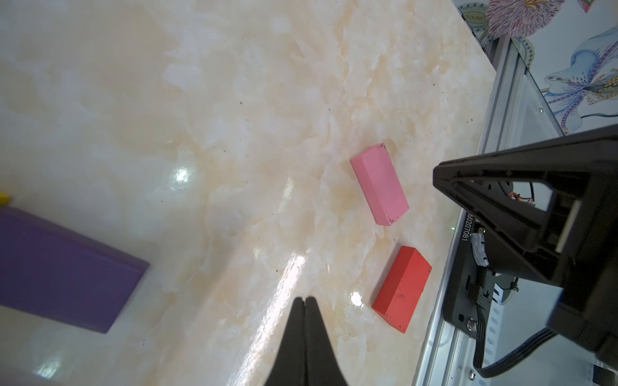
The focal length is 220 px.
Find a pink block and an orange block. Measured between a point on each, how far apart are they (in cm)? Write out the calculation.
Pink block: at (372, 165), depth ≈ 17.4 cm
Orange block: at (397, 298), depth ≈ 17.7 cm
Gap across the image ≈ 10.4 cm
Depth gap = 17.7 - 17.4 = 0.3 cm
Straight-line distance = sqrt(gap across the image^2 + depth gap^2) = sqrt(10.4^2 + 0.3^2) = 10.4 cm
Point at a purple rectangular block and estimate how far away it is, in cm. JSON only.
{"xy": [69, 279], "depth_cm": 9.2}
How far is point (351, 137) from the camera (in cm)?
18.4
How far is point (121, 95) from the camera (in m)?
0.116
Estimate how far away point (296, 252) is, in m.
0.155
